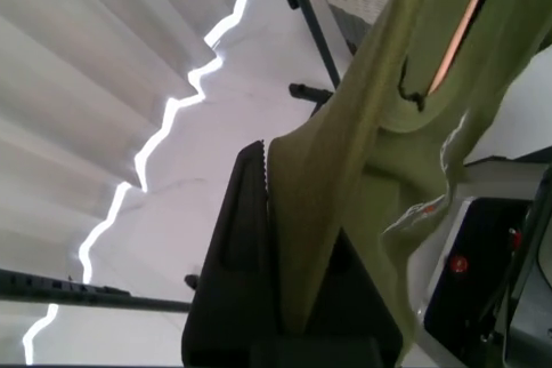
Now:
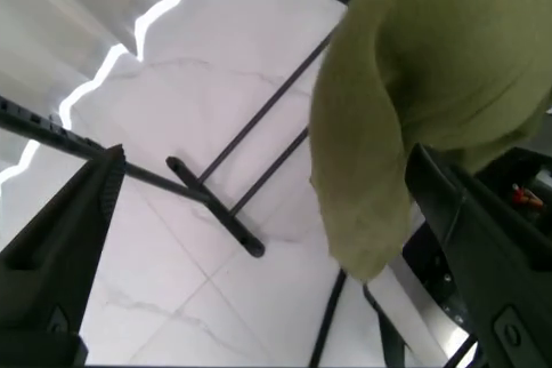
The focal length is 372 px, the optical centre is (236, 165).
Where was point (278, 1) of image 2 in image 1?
[254, 112]
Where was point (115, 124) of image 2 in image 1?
[132, 255]
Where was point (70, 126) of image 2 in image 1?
[89, 266]
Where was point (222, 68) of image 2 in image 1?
[219, 180]
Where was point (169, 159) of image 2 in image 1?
[187, 278]
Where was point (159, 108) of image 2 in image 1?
[169, 230]
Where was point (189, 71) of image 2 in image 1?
[190, 190]
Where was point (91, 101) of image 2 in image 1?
[107, 238]
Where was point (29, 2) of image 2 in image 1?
[39, 169]
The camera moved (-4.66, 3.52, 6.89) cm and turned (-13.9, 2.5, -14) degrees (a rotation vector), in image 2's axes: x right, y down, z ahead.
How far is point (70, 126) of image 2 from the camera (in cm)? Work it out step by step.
In image 1: (89, 266)
Lens distortion: small
With the camera's turn undone = (89, 266) rotated by (13.9, -2.5, 14) degrees = (65, 135)
Disparity in y = 135 - 126 = 9 px, too small to triangulate
Depth ≈ 132.6 cm
